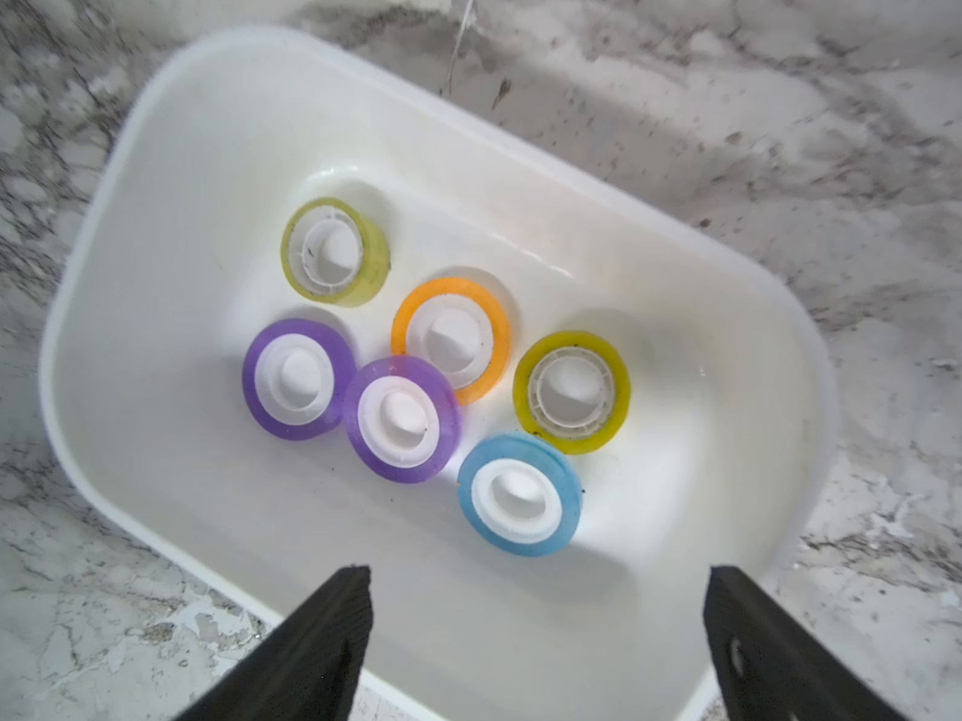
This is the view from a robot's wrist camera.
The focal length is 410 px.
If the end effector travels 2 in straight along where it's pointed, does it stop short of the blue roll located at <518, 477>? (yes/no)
yes
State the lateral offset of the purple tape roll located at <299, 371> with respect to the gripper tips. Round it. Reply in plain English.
Lining my fingers up with the purple tape roll located at <299, 371> takes a sideways move of 11 cm left.
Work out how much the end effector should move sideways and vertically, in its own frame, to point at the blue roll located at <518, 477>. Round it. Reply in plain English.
To line the gripper up with the blue roll located at <518, 477> in its own frame, it should move 1 cm left and 4 cm down.
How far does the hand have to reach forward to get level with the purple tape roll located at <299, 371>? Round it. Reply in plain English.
The forward distance from the fingertips along the gripper's pointing direction to the purple tape roll located at <299, 371> is 11 cm.
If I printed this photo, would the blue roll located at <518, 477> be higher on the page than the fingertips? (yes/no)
Yes.
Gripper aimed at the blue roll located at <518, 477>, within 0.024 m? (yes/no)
no
